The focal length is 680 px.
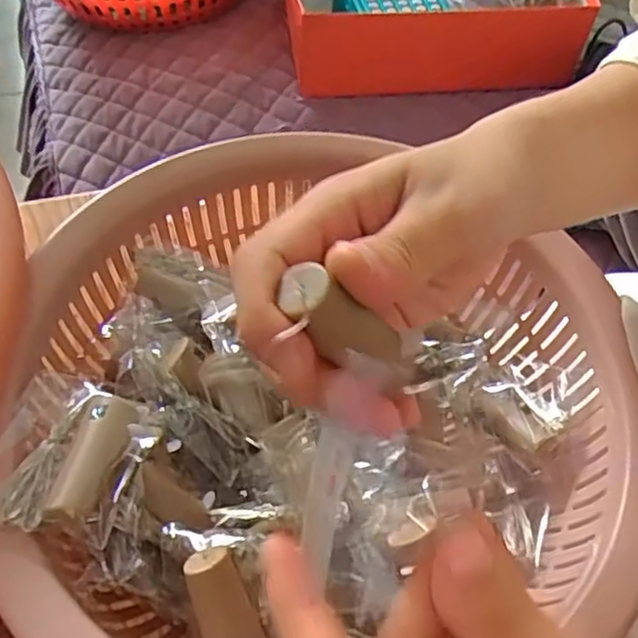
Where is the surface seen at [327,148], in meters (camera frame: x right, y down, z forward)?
(0.005, -0.096, 0.374)

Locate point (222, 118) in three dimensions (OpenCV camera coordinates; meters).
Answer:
(-0.096, -0.199, 0.664)

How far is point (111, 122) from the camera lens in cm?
66.5

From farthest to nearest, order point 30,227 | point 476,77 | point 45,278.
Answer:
point 476,77 → point 30,227 → point 45,278

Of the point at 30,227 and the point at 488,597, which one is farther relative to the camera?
the point at 30,227

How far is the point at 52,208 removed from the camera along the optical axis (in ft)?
1.604

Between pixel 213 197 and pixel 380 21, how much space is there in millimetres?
342

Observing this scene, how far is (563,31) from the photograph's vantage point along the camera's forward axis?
2.175 ft

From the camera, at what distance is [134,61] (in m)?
0.694

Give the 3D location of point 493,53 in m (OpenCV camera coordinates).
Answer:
(0.176, -0.270, 0.665)

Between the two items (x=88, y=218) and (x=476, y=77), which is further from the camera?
(x=476, y=77)

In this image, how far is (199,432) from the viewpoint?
310 mm

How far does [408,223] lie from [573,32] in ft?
1.953

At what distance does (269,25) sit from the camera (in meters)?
0.746

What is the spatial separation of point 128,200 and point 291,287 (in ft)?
0.639

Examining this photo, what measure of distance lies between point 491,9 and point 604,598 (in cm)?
54.8

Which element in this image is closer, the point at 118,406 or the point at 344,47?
the point at 118,406

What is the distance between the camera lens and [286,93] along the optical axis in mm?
683

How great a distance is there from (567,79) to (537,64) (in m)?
0.046

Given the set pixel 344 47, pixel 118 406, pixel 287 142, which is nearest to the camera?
pixel 118 406

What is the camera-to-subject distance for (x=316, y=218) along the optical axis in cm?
19.1

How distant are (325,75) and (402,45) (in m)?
0.079

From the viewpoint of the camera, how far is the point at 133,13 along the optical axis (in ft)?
2.286
